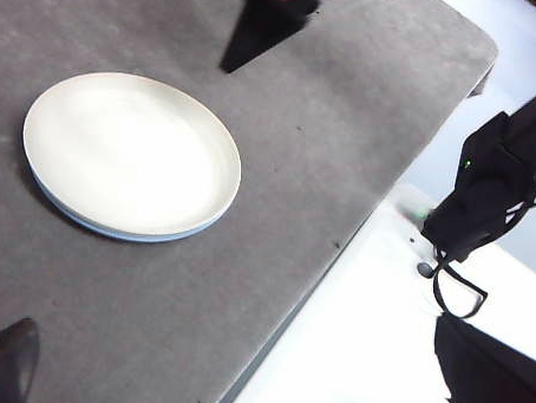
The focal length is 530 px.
Check whether the white plate measures more than 6 inches from side to side. (Y/N)
Y
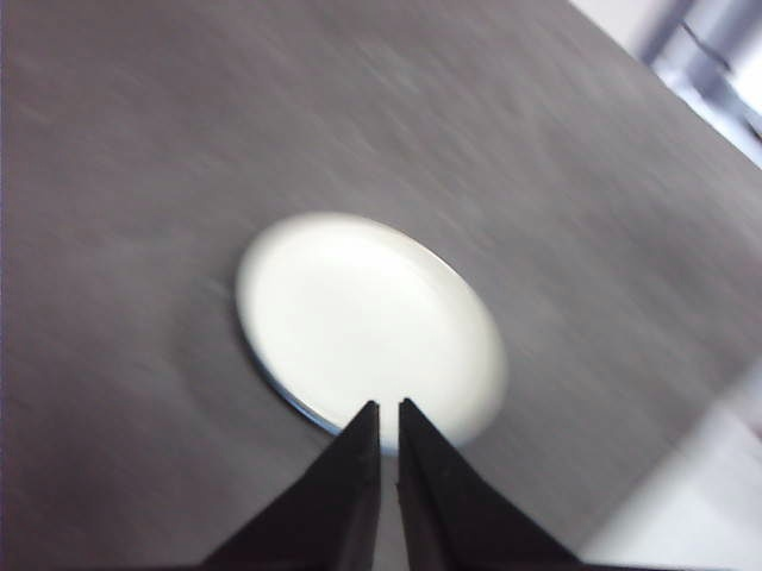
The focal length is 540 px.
Check whether the round cream-white matte plate measures more than 6 inches from side to side. (Y/N)
Y
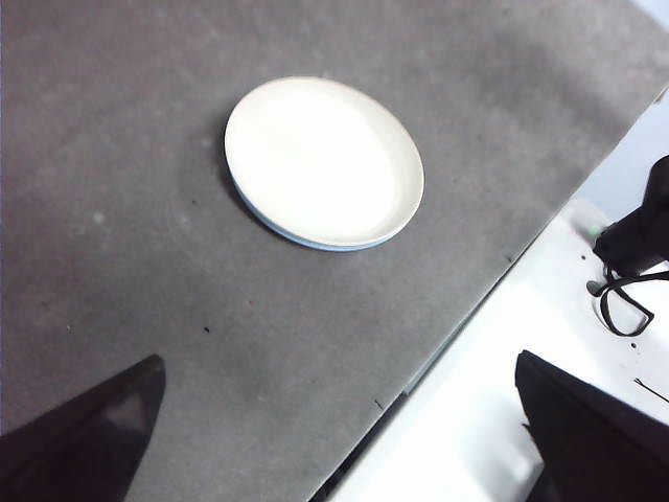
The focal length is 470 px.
Check whether the stacked plates measures more than 3 inches from side to side. (Y/N)
Y
